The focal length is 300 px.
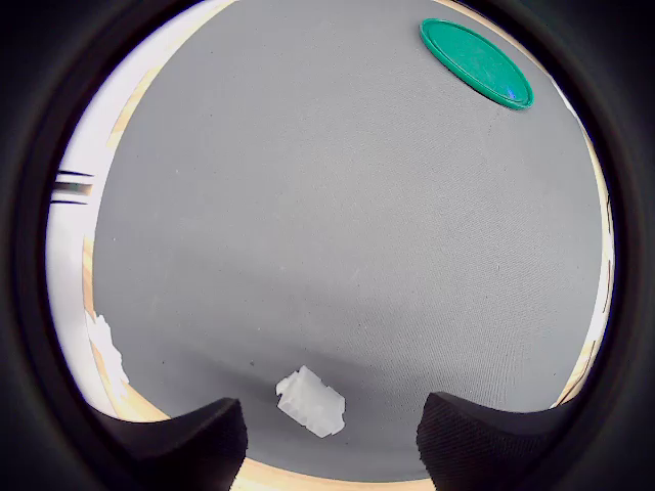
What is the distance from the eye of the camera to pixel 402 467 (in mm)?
107

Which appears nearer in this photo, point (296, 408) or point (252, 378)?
point (296, 408)

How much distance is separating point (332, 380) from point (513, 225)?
103 mm

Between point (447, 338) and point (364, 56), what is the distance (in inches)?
5.23

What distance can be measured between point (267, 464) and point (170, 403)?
0.226 ft

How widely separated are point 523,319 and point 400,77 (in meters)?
0.128

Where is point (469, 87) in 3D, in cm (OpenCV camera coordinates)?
(7.0, -8.4, 9.9)

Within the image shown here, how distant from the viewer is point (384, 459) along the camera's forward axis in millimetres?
108

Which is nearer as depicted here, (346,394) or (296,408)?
(296,408)

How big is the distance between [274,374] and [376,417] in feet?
0.163

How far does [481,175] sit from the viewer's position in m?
0.101

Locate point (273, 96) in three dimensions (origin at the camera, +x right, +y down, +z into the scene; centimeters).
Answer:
(-2.5, -6.9, 10.6)

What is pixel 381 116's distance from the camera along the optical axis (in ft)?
0.339

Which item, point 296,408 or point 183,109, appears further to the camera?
point 183,109

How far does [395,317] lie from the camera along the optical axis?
106 mm

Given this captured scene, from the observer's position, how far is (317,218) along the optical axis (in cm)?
10.6

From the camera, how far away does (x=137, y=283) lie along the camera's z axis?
0.114 m

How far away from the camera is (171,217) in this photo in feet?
0.365

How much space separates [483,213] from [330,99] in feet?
0.260

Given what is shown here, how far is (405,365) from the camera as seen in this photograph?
0.106 m

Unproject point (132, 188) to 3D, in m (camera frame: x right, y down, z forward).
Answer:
(-0.109, -0.036, 0.113)
